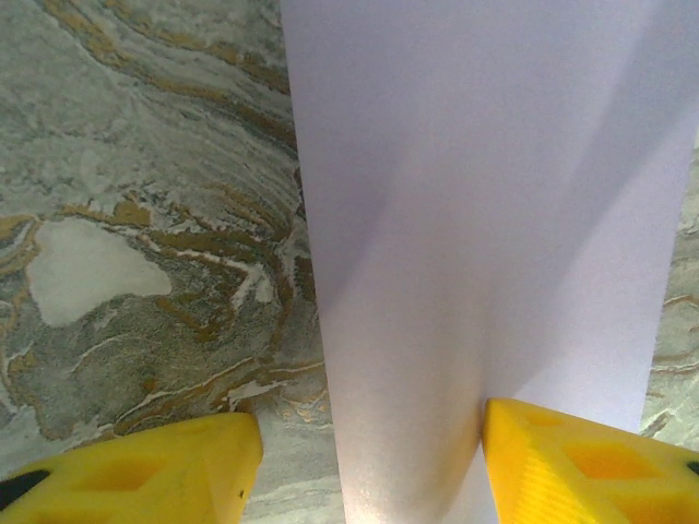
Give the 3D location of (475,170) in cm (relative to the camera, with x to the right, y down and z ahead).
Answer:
(2.3, -1.8, 8.3)

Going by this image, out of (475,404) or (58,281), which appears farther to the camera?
(475,404)

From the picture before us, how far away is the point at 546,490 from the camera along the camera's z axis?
0.06 meters

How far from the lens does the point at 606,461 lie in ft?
0.23

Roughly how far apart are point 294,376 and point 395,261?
0.03m

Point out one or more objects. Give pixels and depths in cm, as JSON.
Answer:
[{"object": "paper", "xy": [470, 218], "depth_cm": 8.6}]

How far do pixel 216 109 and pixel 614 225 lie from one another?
0.286 ft

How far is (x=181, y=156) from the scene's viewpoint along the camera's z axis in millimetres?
70

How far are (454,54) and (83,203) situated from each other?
0.07 m

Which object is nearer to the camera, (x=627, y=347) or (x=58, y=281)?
(x=58, y=281)

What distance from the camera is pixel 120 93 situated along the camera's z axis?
0.213 feet

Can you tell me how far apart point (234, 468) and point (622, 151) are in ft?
0.34

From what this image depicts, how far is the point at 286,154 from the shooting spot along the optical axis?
7.4 centimetres

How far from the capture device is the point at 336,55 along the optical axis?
70 mm

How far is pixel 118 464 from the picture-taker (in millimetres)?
71

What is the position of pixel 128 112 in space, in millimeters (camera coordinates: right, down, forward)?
(-35, -23, 66)

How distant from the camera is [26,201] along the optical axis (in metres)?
0.07

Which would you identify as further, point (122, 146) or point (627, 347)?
point (627, 347)
